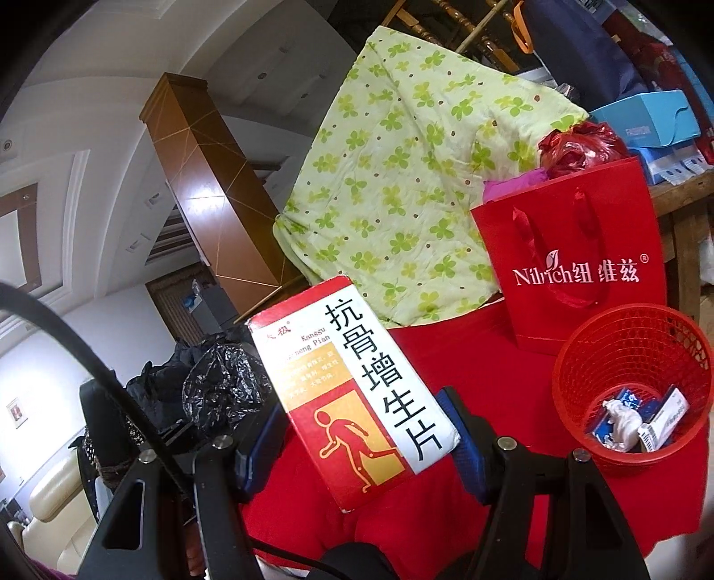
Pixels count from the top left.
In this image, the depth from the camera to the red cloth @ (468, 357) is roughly 26.5 inches.
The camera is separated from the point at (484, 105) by 22.2 inches.
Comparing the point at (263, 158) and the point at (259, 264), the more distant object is the point at (263, 158).
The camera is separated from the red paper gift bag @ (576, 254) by 12.9 inches.
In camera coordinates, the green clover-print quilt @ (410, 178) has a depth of 43.1 inches.
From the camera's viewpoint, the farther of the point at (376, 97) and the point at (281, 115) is the point at (281, 115).
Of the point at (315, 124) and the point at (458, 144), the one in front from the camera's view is the point at (458, 144).
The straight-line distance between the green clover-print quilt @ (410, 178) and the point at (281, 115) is 115.3 inches.
